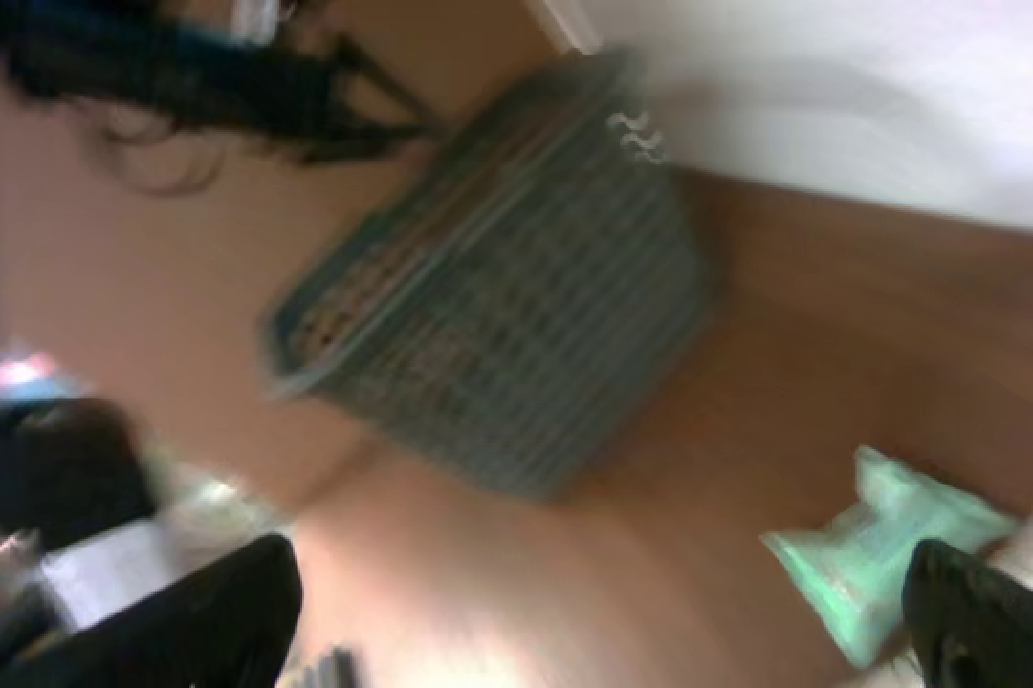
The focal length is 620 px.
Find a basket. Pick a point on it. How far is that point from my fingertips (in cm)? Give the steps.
Where the fingertips would meet: at (597, 569), depth: about 9.5 cm
Basket: at (486, 325), depth: about 49.2 cm
Forward = object depth - fingertip depth = 49.2 - 9.5 = 39.7 cm
Right of the fingertips: about -8.8 cm
Down from the fingertips: about -4.7 cm
Total distance = sqrt(forward^2 + right^2 + down^2) = sqrt(39.7^2 + (-8.8)^2 + (-4.7)^2) = 40.9 cm
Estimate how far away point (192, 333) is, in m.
0.745
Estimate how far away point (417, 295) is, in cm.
44.4
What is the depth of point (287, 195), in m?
0.735
